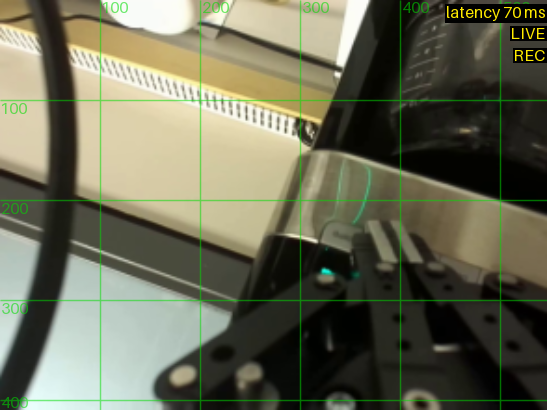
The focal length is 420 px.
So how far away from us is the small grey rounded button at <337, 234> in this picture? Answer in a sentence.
The small grey rounded button at <337, 234> lies at roughly 0.175 metres from the camera.

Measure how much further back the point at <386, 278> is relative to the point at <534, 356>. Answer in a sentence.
Taking the point at <534, 356> as the reference, the point at <386, 278> is farther away by 0.042 metres.

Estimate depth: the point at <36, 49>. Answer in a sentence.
The range from the camera to the point at <36, 49> is 0.735 metres.

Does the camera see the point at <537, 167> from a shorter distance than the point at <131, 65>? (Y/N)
Y

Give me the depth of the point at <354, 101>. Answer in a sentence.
The distance from the camera to the point at <354, 101> is 0.272 metres.

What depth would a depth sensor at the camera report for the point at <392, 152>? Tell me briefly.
The point at <392, 152> is at a depth of 0.245 metres.

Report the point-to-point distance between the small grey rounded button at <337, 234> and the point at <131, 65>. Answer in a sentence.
As the crow flies, the small grey rounded button at <337, 234> to the point at <131, 65> is 0.598 metres.

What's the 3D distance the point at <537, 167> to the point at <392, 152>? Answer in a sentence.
The point at <537, 167> and the point at <392, 152> sit about 0.077 metres from each other.

